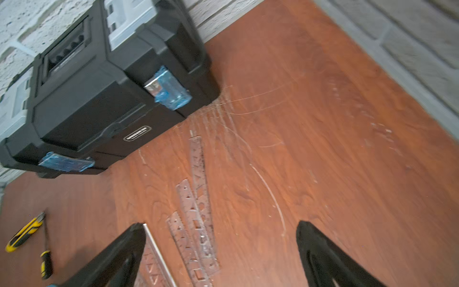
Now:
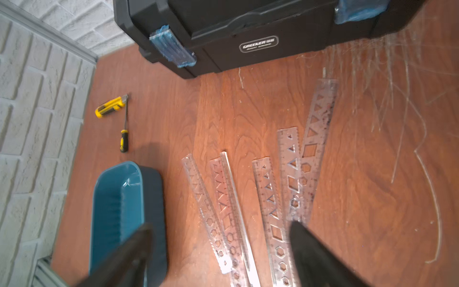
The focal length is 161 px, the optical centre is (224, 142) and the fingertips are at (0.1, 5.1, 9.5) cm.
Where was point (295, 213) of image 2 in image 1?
[205, 248]
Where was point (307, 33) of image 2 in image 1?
[165, 116]
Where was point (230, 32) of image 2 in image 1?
[107, 137]
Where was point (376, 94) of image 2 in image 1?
[221, 137]
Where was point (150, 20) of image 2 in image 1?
[33, 153]
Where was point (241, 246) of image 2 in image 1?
out of view
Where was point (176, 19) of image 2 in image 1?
[55, 146]
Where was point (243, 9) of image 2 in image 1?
[107, 123]
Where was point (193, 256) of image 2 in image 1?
out of view
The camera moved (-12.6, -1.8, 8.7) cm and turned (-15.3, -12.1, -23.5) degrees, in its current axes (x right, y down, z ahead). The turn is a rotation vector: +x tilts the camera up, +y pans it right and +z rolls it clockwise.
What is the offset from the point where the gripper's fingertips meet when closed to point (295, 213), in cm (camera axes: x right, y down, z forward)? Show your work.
Same point in image 1: (205, 248)
Lens distortion: small
Without the rotation = (205, 248) rotated by (15.3, 12.1, 23.5) degrees = (211, 187)
Shift in x = 211 - 295 = -84 px
Pixels from centre = 211 - 224 = -13 px
Depth = (focal length * move right - pixels from centre * move ahead) / shift = (161 * (-12.6) - (-13) * 8.7) / (-84) = (-2028.6 - (-113.1)) / (-84) = -1915.5 / (-84) = 22.8 cm
Right of the camera ~ 10.1 cm
Down from the camera ~ 9.4 cm
Offset = (right, down, depth) - fingertips = (10.1, 9.4, 22.8) - (0.1, 5.1, 9.5) = (10.0, 4.3, 13.3) cm
Between the fingers? no
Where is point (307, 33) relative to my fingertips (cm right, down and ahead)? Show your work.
Same point in image 1: (165, 116)
Lens distortion: small
Without the rotation = (165, 116) rotated by (15.3, 12.1, 23.5) degrees = (221, 56)
Shift in x = 221 - 307 = -86 px
Pixels from centre = 221 - 224 = -3 px
Depth = (focal length * move right - pixels from centre * move ahead) / shift = (161 * (-12.6) - (-3) * 8.7) / (-86) = (-2028.6 - (-26.1)) / (-86) = -2002.5 / (-86) = 23.3 cm
Right of the camera ~ 12.0 cm
Down from the camera ~ -14.7 cm
Offset = (right, down, depth) - fingertips = (12.0, -14.7, 23.3) - (0.1, 5.1, 9.5) = (11.9, -19.8, 13.8) cm
Between the fingers? no
